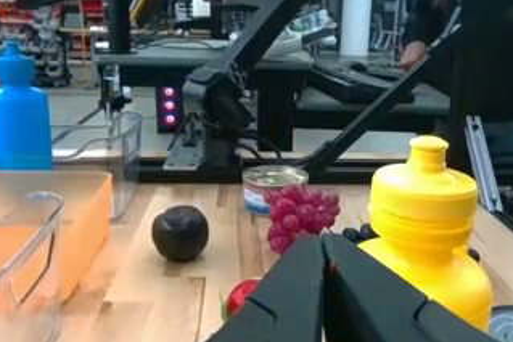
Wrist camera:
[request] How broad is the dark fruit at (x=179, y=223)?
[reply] 56 mm
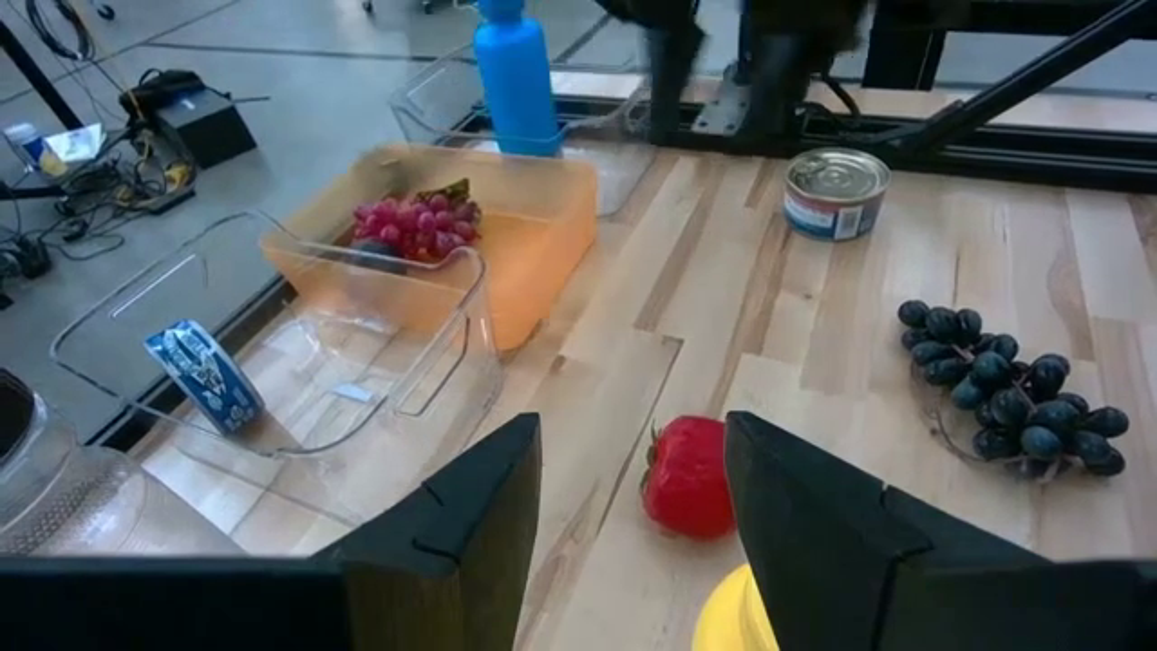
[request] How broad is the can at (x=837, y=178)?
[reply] 78 mm
